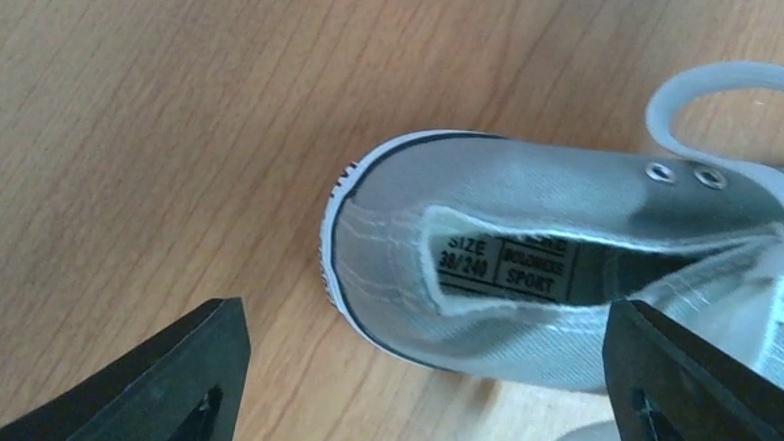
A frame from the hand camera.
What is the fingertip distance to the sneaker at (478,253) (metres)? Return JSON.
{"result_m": 0.056}

